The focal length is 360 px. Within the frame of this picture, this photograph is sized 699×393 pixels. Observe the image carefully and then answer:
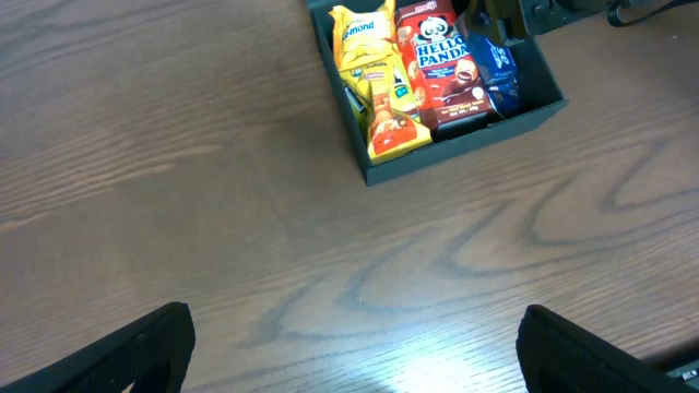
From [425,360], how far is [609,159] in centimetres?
30.3

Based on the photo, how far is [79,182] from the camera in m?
0.422

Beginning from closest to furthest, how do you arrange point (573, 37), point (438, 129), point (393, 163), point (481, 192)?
1. point (393, 163)
2. point (438, 129)
3. point (481, 192)
4. point (573, 37)

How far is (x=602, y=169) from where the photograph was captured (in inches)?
15.53

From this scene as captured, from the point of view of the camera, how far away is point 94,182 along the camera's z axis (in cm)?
42.1

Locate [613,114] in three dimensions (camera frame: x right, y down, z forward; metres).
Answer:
(0.300, -0.096, 0.405)

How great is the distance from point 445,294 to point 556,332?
12.44 inches

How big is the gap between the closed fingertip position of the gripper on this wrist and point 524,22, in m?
0.253

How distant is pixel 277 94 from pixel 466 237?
277 mm

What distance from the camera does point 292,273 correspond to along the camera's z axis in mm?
392

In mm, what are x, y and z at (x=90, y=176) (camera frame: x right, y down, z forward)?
(-316, -25, 423)

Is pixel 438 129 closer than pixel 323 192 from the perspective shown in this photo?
Yes

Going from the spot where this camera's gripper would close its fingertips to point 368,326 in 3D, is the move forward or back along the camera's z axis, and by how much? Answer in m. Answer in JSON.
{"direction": "forward", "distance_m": 0.283}

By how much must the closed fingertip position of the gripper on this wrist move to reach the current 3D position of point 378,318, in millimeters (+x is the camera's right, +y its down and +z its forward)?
(28, 96, 284)

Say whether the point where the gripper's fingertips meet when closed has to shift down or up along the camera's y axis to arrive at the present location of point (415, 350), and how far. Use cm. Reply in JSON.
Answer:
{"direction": "down", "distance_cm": 12.8}

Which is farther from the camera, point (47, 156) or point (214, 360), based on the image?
point (47, 156)

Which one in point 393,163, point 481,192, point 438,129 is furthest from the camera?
point 481,192

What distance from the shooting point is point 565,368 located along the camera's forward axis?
0.245 ft

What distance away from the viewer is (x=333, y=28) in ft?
1.292

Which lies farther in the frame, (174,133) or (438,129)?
(174,133)

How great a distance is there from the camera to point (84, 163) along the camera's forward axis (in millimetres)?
426

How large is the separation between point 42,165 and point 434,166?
473 mm

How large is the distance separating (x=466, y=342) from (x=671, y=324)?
0.692 feet

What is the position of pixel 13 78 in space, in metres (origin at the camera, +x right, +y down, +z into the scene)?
(-0.435, -0.153, 0.451)

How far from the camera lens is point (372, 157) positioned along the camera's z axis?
341 millimetres

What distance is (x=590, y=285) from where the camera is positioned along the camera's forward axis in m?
0.374

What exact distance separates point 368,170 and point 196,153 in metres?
0.220
